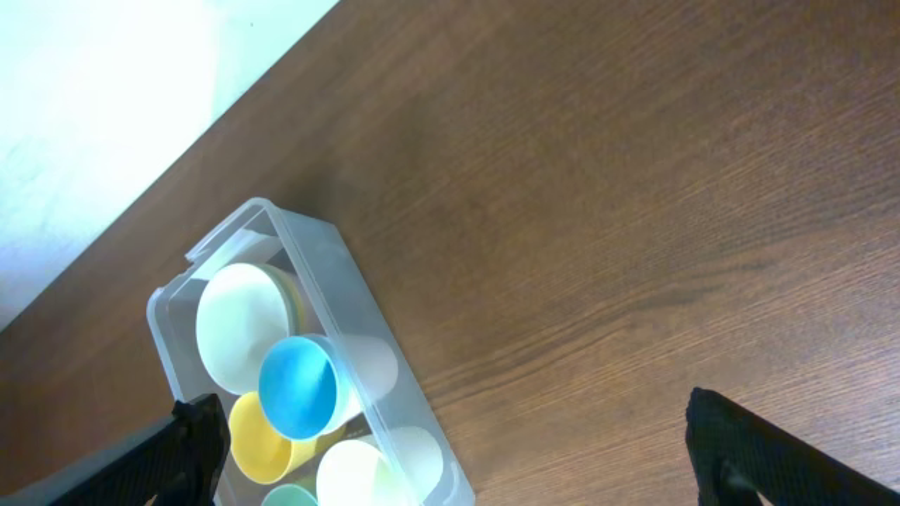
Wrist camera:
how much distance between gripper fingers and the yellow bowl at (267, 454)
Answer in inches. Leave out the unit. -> 14.1
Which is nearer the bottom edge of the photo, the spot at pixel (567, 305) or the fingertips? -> the fingertips
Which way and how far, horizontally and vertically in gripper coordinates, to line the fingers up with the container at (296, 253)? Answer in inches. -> 4.8 to the left / 3.2 down
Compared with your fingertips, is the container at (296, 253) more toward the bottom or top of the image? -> top
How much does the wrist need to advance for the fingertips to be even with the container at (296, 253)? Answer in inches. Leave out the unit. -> 10.2
